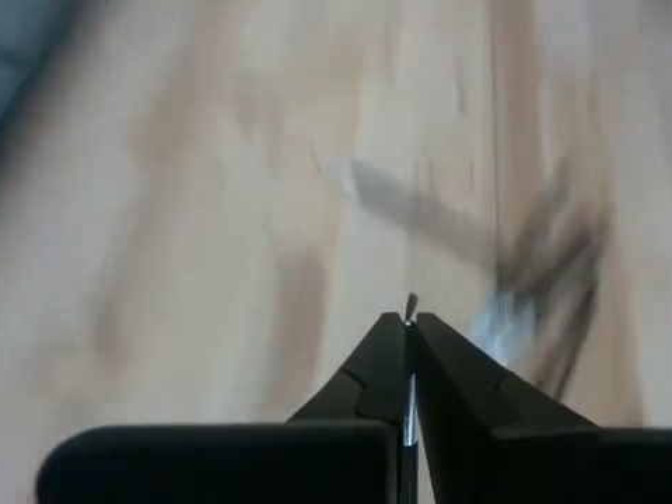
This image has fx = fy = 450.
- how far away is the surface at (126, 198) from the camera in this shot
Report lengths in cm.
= 29.1
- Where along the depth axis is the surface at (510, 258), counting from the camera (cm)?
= 25.9
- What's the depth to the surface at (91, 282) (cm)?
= 26.9
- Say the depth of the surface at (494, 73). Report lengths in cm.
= 32.0
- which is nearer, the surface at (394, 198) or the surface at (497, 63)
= surface at (394, 198)
